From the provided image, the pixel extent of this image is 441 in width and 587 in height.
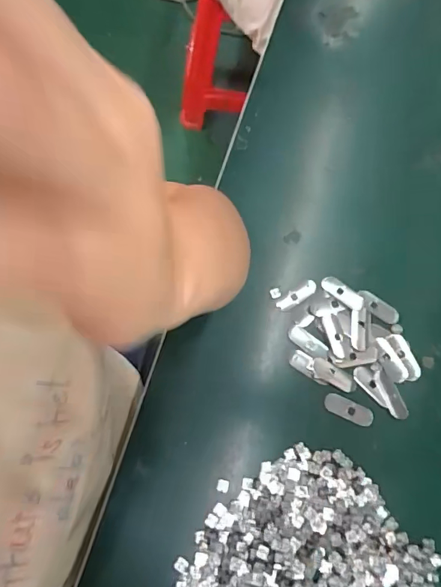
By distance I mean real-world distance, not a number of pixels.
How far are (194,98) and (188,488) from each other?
3.649 ft

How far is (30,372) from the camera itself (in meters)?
0.282

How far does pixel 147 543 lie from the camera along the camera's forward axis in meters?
0.380

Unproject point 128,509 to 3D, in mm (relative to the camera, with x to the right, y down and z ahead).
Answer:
(-85, 199, 387)

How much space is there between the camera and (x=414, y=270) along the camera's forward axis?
49.8cm

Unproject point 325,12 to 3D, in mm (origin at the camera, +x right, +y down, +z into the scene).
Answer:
(146, -390, 585)

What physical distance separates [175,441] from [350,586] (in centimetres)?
20.3

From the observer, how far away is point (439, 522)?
39.9 cm

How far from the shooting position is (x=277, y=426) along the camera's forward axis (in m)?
0.422

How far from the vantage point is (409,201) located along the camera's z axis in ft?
1.710

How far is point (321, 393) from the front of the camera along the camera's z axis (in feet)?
1.425

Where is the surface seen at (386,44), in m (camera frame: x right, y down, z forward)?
(0.224, -0.336, 0.568)

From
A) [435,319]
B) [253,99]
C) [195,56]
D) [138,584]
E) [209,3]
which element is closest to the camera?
[138,584]

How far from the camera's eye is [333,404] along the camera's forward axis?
431mm

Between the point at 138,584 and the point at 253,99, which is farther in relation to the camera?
the point at 253,99

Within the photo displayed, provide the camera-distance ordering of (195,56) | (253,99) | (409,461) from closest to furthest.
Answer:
(409,461), (253,99), (195,56)

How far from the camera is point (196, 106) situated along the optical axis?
4.064 feet

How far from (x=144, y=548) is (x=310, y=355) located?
0.789 ft

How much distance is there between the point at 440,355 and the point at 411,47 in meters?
0.409

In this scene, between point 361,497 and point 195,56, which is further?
point 195,56

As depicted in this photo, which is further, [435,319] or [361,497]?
[435,319]

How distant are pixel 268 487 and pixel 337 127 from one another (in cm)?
42.6

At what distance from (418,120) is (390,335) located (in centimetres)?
29.2
